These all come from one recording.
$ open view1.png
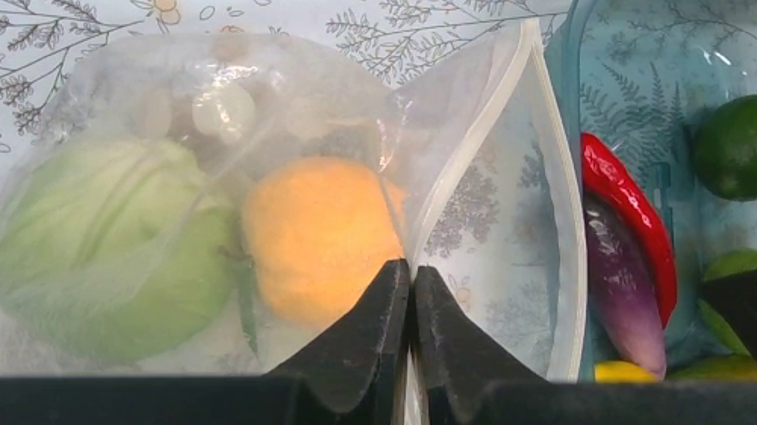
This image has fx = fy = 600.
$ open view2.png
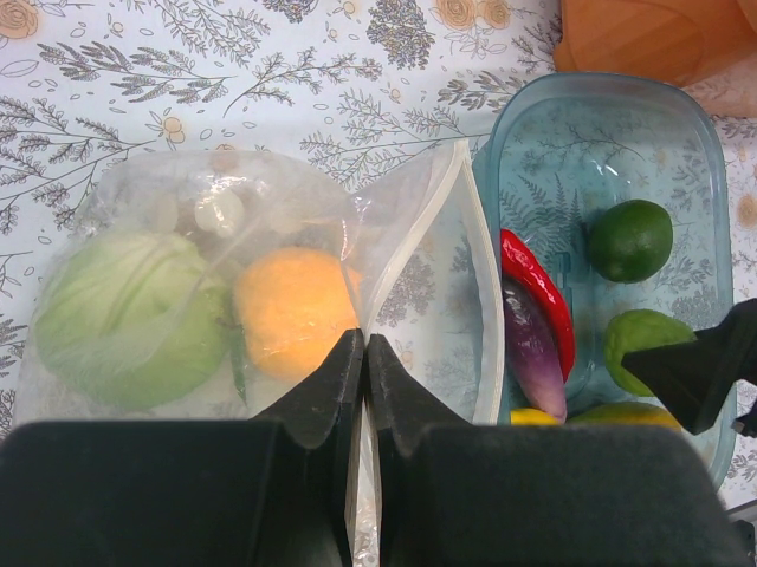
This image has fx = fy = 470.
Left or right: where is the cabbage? left
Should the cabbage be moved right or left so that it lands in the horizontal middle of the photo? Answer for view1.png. right
